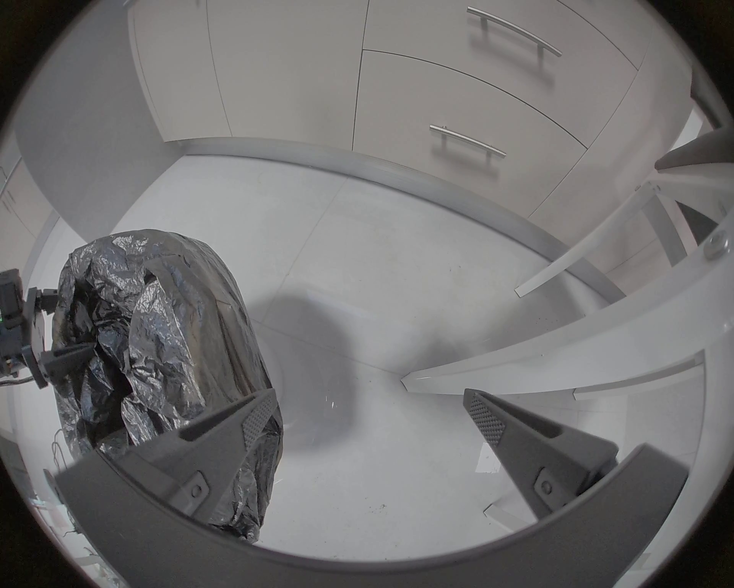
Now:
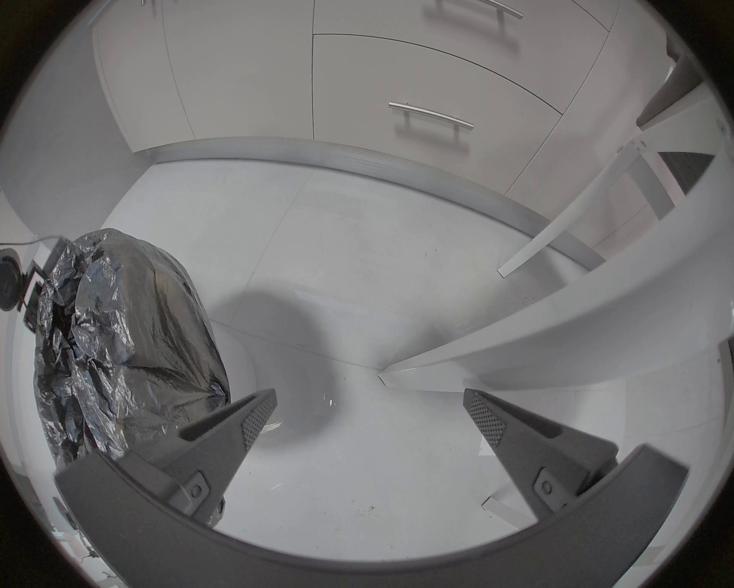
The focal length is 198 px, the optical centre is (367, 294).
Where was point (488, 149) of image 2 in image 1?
[516, 176]
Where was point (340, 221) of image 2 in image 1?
[371, 232]
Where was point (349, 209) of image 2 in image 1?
[381, 221]
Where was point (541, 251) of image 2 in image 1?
[558, 275]
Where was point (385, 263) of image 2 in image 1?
[412, 276]
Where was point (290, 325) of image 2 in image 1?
[321, 328]
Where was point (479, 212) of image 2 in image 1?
[501, 232]
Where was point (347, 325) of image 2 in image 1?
[375, 332]
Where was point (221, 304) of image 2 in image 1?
[255, 302]
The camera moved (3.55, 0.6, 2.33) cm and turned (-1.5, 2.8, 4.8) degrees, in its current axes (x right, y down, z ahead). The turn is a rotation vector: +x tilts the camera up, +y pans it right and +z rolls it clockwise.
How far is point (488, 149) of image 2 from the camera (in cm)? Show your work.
Same point in image 1: (516, 176)
Lens distortion: too large to triangulate
Depth ≈ 30.1 cm
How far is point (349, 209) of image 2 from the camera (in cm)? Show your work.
Same point in image 1: (381, 221)
Lens distortion: small
Without the rotation = (381, 221) rotated by (1.5, -2.8, -4.8) degrees = (365, 215)
Disparity in x = 365 - 349 = 16 px
Pixels from centre = 365 - 367 = -2 px
Depth = (focal length · move right - pixels from centre · move ahead) / disparity = (198 · 3.55 - (-2) · 2.33) / 16 = (702.9 - (-4.66)) / 16 = 707.56 / 16 = 44.2 cm
